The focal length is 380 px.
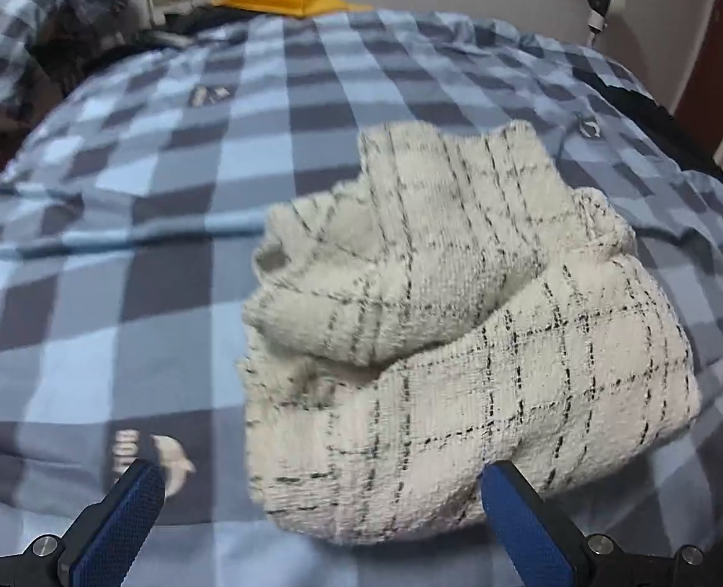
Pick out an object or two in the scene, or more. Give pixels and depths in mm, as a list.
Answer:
- blue-and-grey checked bedspread (83, 317): 251 mm
- cream garment (466, 347): 151 mm

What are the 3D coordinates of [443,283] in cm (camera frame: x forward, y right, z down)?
(16.4, 3.6, -0.5)

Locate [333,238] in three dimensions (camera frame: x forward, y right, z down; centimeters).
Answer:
(19.1, -1.4, -2.8)

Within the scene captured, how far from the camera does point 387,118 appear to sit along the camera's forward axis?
45.3 cm

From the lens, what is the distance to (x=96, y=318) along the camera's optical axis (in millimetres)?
251

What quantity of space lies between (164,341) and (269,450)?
0.468 feet

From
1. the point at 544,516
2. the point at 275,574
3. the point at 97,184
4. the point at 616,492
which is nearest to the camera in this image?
the point at 544,516

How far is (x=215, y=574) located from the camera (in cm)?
15.6

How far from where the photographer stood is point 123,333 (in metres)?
0.24

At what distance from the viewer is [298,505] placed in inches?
5.27

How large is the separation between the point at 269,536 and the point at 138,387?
133mm

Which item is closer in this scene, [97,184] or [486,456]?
[486,456]

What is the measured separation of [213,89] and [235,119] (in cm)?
14.5

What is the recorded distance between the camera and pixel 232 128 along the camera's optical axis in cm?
42.8

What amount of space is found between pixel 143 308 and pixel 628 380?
311 millimetres

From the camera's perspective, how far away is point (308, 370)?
0.17 meters

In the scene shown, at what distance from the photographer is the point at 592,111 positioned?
57.8 centimetres

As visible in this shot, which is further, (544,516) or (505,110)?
(505,110)
